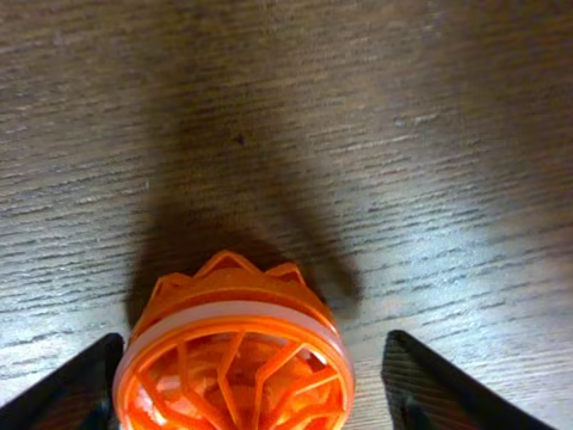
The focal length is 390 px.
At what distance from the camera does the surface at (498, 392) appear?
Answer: 13 centimeters
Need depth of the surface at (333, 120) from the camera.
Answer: 8 centimeters
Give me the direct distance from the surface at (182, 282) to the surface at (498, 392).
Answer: 11 centimeters
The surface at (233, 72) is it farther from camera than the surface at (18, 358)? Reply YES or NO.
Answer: NO
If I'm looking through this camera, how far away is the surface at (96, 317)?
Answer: 10 centimeters
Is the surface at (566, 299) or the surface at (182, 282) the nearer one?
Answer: the surface at (182, 282)
